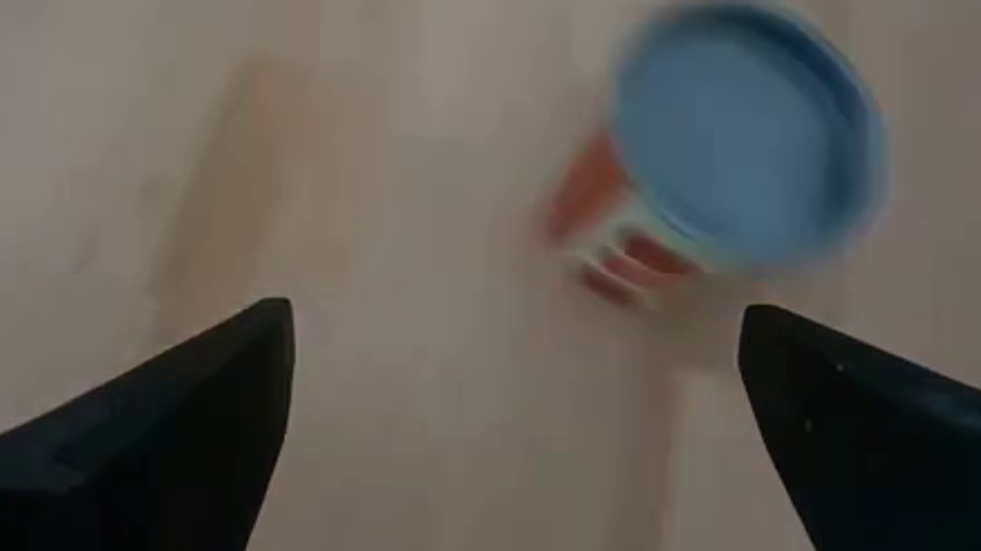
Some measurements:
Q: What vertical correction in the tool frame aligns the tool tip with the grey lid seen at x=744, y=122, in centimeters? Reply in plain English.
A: For the arm to point straight at the grey lid seen at x=744, y=122, its up/down shift in gripper coordinates is 2.0cm up.
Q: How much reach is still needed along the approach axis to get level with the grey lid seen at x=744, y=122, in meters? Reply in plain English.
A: Along the tool axis, the grey lid seen at x=744, y=122 sits beyond the tool tip by 0.062m.
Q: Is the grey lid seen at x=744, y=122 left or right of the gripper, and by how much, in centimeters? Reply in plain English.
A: For the fingers to line up with the grey lid seen at x=744, y=122, the hand should shift 5.1cm to the right.
